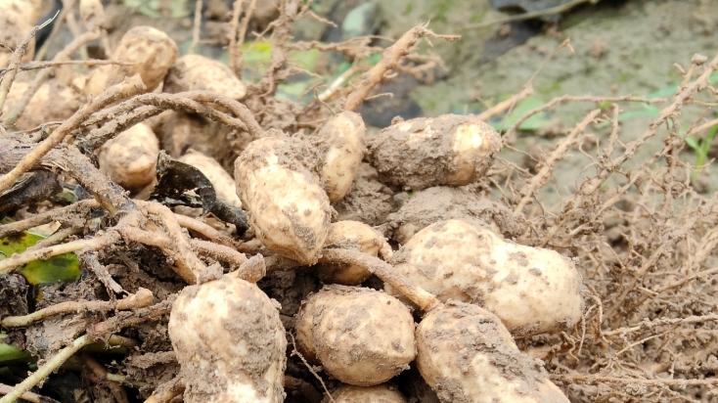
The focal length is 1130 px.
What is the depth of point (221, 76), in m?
0.284
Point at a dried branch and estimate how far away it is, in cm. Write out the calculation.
Location: (389, 64)
Edges: (344, 105), (427, 28)
Span in pixels = √((427 − 344)² + (105 − 28)²) = 113 px
Physical span ≈ 2.8 cm
Depth = focal length × physical span ÷ span in pixels = 1130 × 2.8 ÷ 113 = 28.0 cm
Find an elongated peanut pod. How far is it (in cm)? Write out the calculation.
Location: (283, 199)
Edges: (255, 140), (313, 263)
Span in pixels = √((313 − 255)² + (263 − 140)²) = 136 px
Physical span ≈ 2.7 cm
Depth = focal length × physical span ÷ span in pixels = 1130 × 2.7 ÷ 136 = 22.4 cm
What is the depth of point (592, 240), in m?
0.292
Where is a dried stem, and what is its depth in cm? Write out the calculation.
Location: (382, 274)
Edges: (327, 248), (438, 303)
Span in pixels = √((438 − 327)² + (303 − 248)²) = 124 px
Physical span ≈ 2.5 cm
Depth = focal length × physical span ÷ span in pixels = 1130 × 2.5 ÷ 124 = 22.8 cm
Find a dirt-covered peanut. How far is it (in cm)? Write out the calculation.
Location: (495, 275)
Edges: (403, 246), (581, 306)
Span in pixels = √((581 − 403)² + (306 − 246)²) = 188 px
Physical span ≈ 3.9 cm
Depth = focal length × physical span ÷ span in pixels = 1130 × 3.9 ÷ 188 = 23.4 cm
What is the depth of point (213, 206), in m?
0.247
